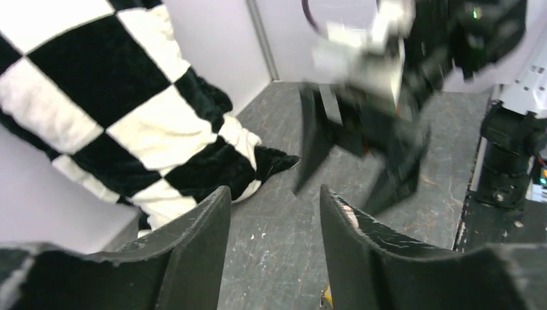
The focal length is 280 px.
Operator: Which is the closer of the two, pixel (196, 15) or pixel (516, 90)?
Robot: pixel (516, 90)
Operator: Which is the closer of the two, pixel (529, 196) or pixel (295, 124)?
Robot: pixel (529, 196)
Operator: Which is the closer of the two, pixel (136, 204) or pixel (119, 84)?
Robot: pixel (119, 84)
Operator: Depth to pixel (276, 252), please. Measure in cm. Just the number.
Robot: 55.2
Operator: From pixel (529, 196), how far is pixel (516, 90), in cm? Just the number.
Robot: 20.0
